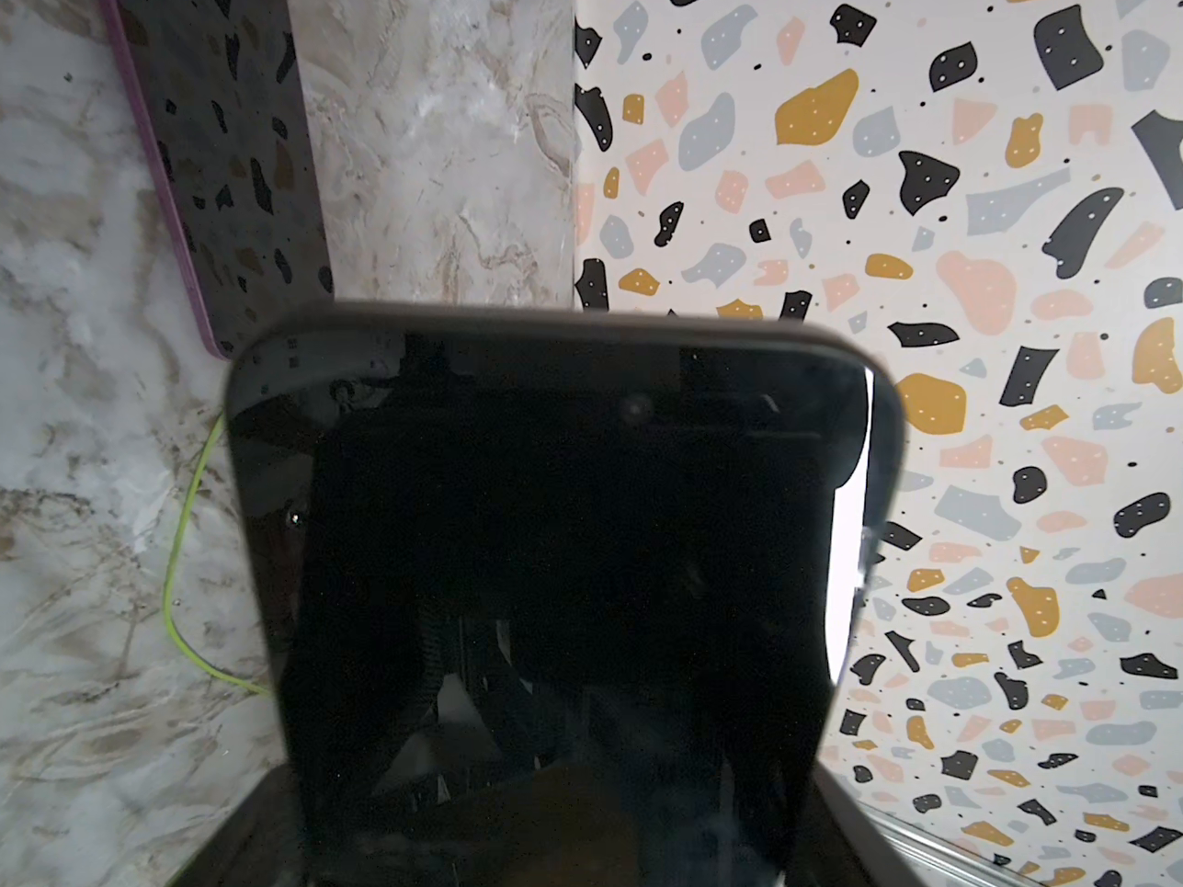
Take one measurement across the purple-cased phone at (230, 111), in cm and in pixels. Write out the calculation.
Real span ≈ 6.7 cm
Opposite edges: (142, 138), (300, 91)
Span in the image = √((300 - 142)² + (138 - 91)²) = 165 px
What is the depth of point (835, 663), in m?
0.077
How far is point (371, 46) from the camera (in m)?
0.302
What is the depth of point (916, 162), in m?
0.452
